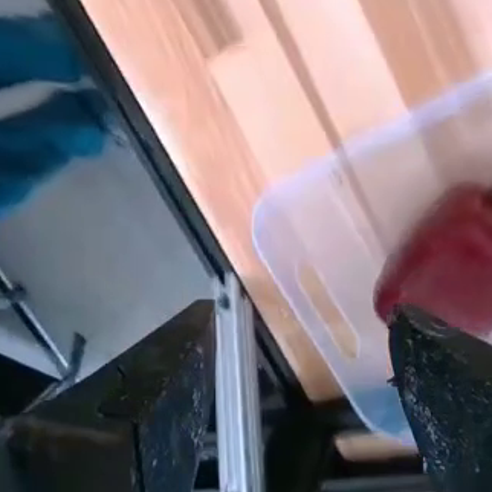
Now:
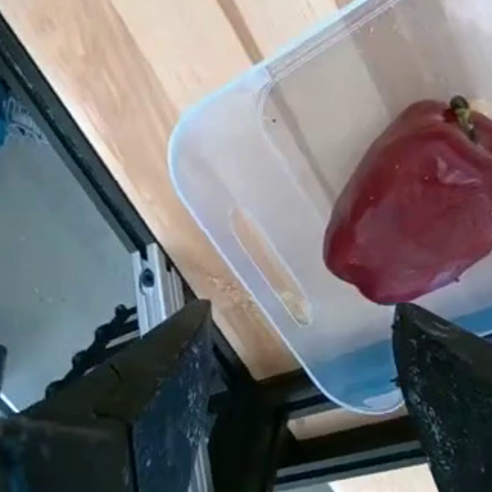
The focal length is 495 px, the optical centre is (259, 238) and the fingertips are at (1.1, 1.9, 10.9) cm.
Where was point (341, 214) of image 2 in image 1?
[390, 271]
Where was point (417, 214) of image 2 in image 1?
[453, 279]
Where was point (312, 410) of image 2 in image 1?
[355, 432]
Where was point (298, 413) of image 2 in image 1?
[343, 433]
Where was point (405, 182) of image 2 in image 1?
[444, 253]
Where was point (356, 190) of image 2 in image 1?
[405, 253]
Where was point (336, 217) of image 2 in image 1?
[387, 272]
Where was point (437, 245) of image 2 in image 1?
[471, 305]
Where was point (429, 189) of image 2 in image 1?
[464, 260]
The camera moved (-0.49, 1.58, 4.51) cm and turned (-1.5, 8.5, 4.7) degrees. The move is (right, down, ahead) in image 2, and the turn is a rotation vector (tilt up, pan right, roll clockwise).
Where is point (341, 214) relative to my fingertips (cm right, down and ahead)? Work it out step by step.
Match in image 1: (390, 271)
Lens distortion: small
Without the rotation = (390, 271) rotated by (1.5, -8.5, -4.7) degrees = (315, 250)
Parallax in y = 250 - 214 = 36 px
Pixels from centre = 250 - 238 = 12 px
Depth = (focal length * move down - pixels from centre * move ahead) / parallax = (495 * 1.58 - 12 * 4.51) / 36 = (782.1 - 54.12) / 36 = 727.98 / 36 = 20.2 cm
Right of the camera = (x - centre x) * depth / focal length = (341 - 259) * 20.2 / 495 = 3.3 cm
Down from the camera = (y - centre y) * depth / focal length = (214 - 238) * 20.2 / 495 = -1.0 cm
Offset = (right, down, depth) - fingertips = (3.3, -1.0, 20.2) - (1.1, 1.9, 10.9) = (2.2, -2.9, 9.3) cm
Between the fingers? no
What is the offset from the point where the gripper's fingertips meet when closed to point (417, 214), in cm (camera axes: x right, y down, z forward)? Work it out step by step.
Match in image 1: (453, 279)
Lens distortion: small
Without the rotation = (453, 279) rotated by (1.5, -8.5, -4.7) degrees = (374, 252)
Parallax in x = 374 - 417 = -43 px
Pixels from centre = 374 - 259 = 115 px
Depth = (focal length * move right - pixels from centre * move ahead) / parallax = (495 * (-0.49) - 115 * 4.51) / (-43) = (-242.55 - 518.65) / (-43) = -761.2 / (-43) = 17.7 cm
Right of the camera = (x - centre x) * depth / focal length = (417 - 259) * 17.7 / 495 = 5.6 cm
Down from the camera = (y - centre y) * depth / focal length = (214 - 238) * 17.7 / 495 = -0.9 cm
Offset = (right, down, depth) - fingertips = (5.6, -0.9, 17.7) - (1.1, 1.9, 10.9) = (4.5, -2.8, 6.8) cm
Between the fingers? no
